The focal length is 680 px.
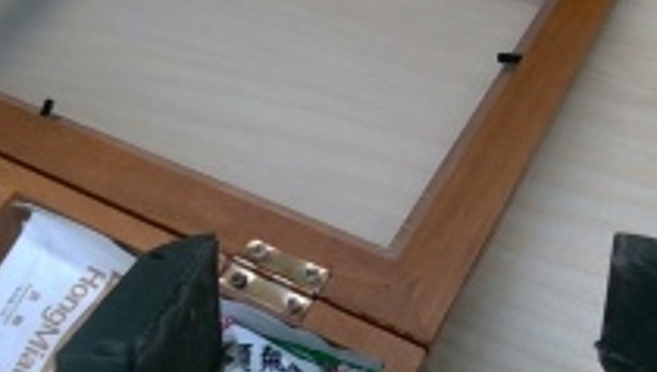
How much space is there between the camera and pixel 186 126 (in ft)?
0.886

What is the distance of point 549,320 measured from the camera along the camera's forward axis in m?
0.204

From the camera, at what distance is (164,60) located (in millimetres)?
293

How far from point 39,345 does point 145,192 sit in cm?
5.0

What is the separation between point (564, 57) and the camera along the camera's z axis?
8.67 inches

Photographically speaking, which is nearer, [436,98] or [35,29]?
[436,98]

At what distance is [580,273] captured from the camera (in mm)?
211

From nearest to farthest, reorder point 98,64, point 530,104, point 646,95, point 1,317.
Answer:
point 1,317 → point 530,104 → point 646,95 → point 98,64

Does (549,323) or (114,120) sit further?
(114,120)

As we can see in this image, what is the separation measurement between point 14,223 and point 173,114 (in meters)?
0.091

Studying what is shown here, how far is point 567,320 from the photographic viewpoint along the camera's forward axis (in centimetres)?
20.3

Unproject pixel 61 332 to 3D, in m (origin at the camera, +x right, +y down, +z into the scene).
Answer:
(-0.071, 0.040, 0.182)

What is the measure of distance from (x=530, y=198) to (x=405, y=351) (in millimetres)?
98

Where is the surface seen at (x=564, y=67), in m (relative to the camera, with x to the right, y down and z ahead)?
(0.076, -0.038, 0.218)

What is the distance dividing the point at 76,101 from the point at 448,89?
15.2 cm

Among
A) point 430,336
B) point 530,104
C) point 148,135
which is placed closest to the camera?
point 430,336

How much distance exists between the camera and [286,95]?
0.271 m

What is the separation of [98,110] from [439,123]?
138 millimetres

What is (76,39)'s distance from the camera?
0.309m

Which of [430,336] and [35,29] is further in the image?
[35,29]

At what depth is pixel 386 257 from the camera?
0.563 ft

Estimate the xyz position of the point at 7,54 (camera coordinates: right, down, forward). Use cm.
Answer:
(-14.2, -5.8, 31.1)

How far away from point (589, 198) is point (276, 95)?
0.124 meters
